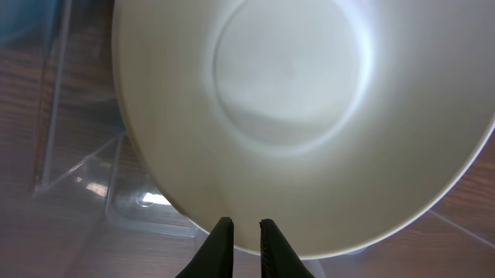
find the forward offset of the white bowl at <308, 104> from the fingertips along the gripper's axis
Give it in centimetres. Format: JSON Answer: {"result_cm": 9.4}
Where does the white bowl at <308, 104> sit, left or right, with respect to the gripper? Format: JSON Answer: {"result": "right"}
